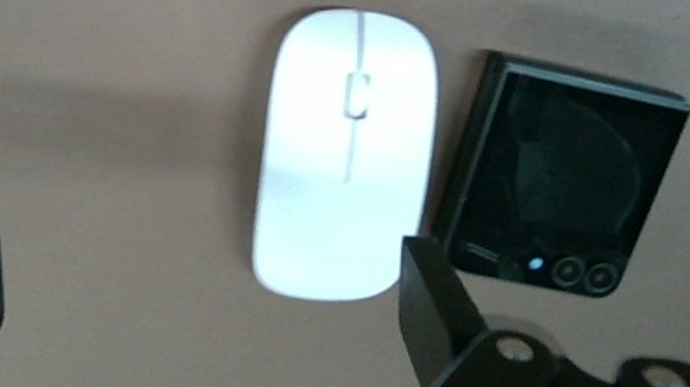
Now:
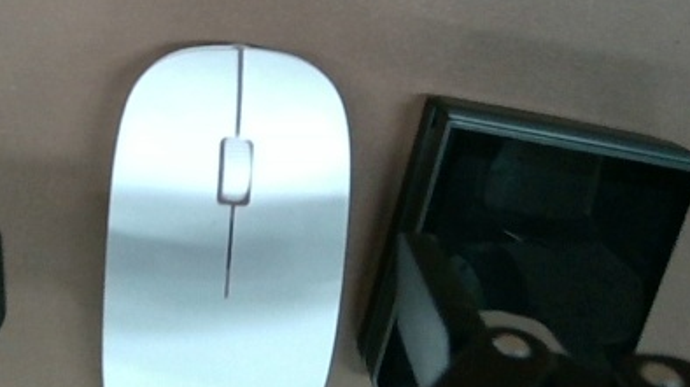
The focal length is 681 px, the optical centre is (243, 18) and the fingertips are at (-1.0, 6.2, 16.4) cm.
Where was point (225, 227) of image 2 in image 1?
[347, 135]
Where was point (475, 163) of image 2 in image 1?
[524, 98]
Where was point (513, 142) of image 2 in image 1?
[552, 84]
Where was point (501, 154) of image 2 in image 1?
[543, 92]
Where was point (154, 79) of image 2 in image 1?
[302, 31]
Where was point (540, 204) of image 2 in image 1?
[570, 127]
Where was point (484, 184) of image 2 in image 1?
[530, 113]
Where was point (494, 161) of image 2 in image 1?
[538, 97]
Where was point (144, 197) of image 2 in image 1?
[291, 113]
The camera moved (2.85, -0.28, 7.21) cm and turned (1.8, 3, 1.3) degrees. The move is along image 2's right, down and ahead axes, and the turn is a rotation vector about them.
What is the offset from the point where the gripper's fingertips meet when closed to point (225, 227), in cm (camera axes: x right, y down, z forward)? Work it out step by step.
Match in image 1: (347, 135)
Lens distortion: small
Without the rotation = (347, 135) rotated by (-1.8, -3, -1.3) degrees = (314, 154)
Shift in x = 314 - 225 = 89 px
Pixels from centre = 314 - 243 = 71 px
Depth = (focal length * move right - pixels from centre * move ahead) / shift = (681 * 2.85 - 71 * 7.21) / 89 = (1940.85 - 511.91) / 89 = 1428.94 / 89 = 16.1 cm
Right of the camera = (x - centre x) * depth / focal length = (225 - 243) * 16.1 / 681 = -0.4 cm
Down from the camera = (y - centre y) * depth / focal length = (227 - 18) * 16.1 / 681 = 4.9 cm
Offset = (right, down, depth) - fingertips = (-0.4, 4.9, 16.1) - (-1.0, 6.2, 16.4) = (0.6, -1.3, -0.3) cm
Is that point where the fingertips would close? maybe
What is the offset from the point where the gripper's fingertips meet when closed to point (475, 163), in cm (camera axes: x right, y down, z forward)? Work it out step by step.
Match in image 1: (524, 98)
Lens distortion: small
Without the rotation = (524, 98) rotated by (-1.8, -3, -1.3) degrees = (486, 112)
Shift in y = 112 - 163 = -51 px
Pixels from centre = 112 - 18 = 94 px
Depth = (focal length * move down - pixels from centre * move ahead) / shift = (681 * (-0.28) - 94 * 7.21) / (-51) = (-190.68 - 677.74) / (-51) = -868.42 / (-51) = 17.0 cm
Right of the camera = (x - centre x) * depth / focal length = (475 - 243) * 17.0 / 681 = 5.8 cm
Down from the camera = (y - centre y) * depth / focal length = (163 - 18) * 17.0 / 681 = 3.6 cm
Offset = (right, down, depth) - fingertips = (5.8, 3.6, 17.0) - (-1.0, 6.2, 16.4) = (6.8, -2.6, 0.6) cm
Is that point where the fingertips would close? no
